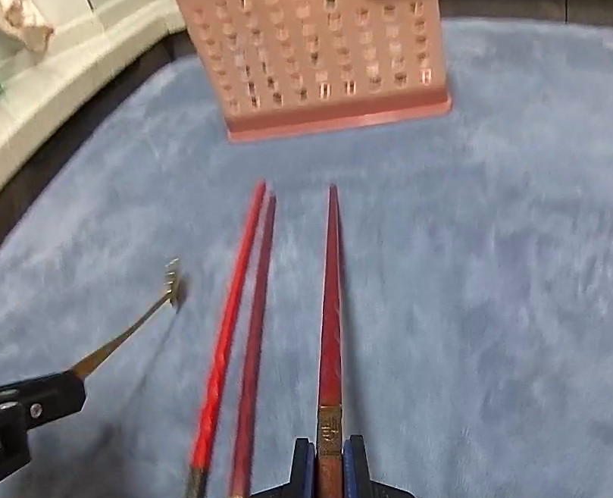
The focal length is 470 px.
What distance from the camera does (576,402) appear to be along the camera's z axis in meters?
0.164

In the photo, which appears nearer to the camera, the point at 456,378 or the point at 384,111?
the point at 456,378

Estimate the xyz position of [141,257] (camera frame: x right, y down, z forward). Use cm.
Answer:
(-11.4, 0.3, 31.1)

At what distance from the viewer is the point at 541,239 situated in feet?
0.759

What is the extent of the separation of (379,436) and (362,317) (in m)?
0.064

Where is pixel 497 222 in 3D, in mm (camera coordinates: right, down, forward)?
(106, -18, 248)

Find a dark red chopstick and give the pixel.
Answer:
[329,314]

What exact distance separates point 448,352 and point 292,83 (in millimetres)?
236

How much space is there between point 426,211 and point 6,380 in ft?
0.970

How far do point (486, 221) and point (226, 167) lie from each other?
20.3 cm

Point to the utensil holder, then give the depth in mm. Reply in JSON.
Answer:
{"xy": [320, 41], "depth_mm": 314}

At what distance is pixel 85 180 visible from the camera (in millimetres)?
435

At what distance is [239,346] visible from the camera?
0.761ft

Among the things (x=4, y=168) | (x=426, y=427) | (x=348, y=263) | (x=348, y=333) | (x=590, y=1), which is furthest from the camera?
(x=590, y=1)

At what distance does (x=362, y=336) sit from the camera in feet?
0.716

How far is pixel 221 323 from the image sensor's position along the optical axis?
0.245 meters

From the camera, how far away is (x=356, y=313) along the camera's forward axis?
22.9 cm

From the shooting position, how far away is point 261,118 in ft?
1.219

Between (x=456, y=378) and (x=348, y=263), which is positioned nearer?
(x=456, y=378)
